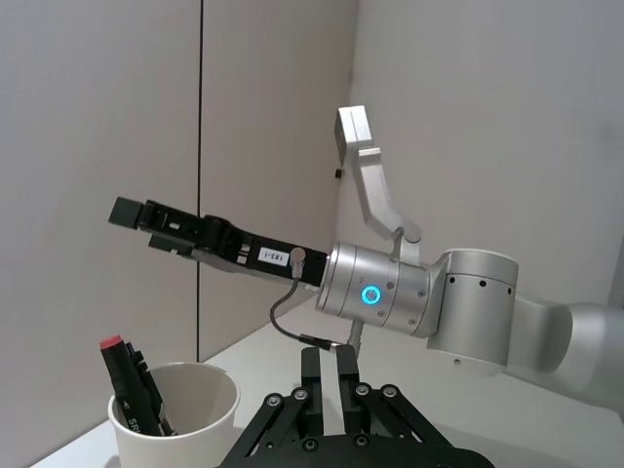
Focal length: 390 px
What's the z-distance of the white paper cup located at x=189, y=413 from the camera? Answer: 30.5 cm from the camera.
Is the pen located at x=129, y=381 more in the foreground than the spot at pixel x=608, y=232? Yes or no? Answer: yes
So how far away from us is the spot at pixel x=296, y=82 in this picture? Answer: 61.4 cm, roughly.
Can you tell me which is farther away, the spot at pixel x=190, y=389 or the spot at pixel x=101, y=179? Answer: Farther: the spot at pixel x=101, y=179
